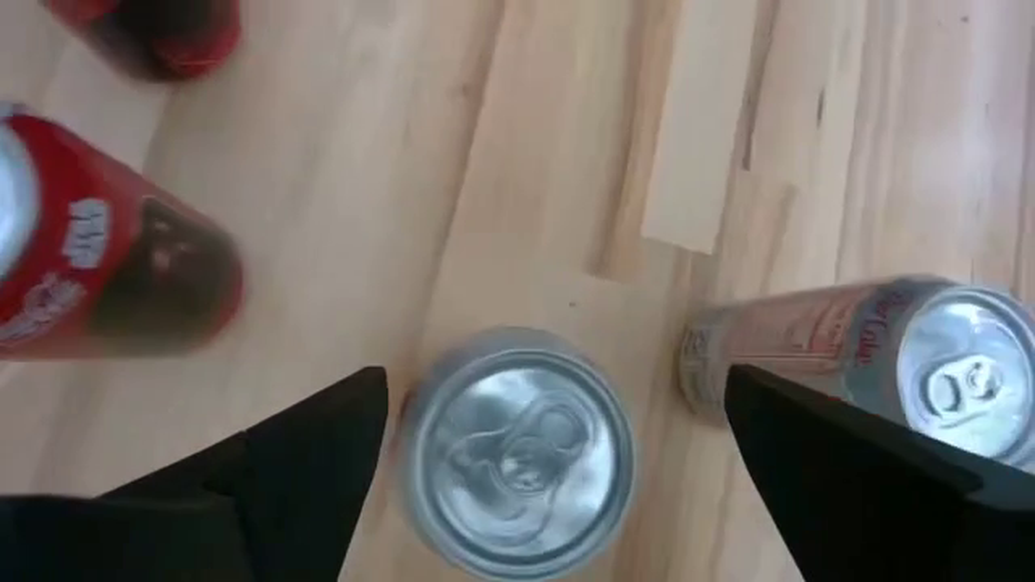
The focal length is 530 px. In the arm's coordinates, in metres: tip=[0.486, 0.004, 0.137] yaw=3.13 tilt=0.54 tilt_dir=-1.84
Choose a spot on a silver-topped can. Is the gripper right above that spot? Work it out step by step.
Silver-topped can: pixel (518, 453)
Where the gripper would land: (546, 383)
Gap right in the picture ~ -0.007 m
Gap up in the picture ~ -0.016 m
Picture right, in the arm's axes = (cos(yaw), sin(yaw)) = (cos(3.13), sin(3.13)) = (-1.000, 0.012)
Picture up, in the arm's axes = (-sin(yaw), cos(yaw)) = (-0.012, -1.000)
Move = gap right * picture right + gap up * picture up = -0.007 * (-1.000, 0.012) + (-0.016) * (-0.012, -1.000) = (0.007, 0.016) m
Goal = tip + move = (0.486, 0.004) + (0.007, 0.016) = (0.493, 0.020) m
Length of the move = sqrt(0.007**2 + 0.016**2) = 0.017 m
Lined up (within 0.02 m)? 0.017 < 0.02, so yes
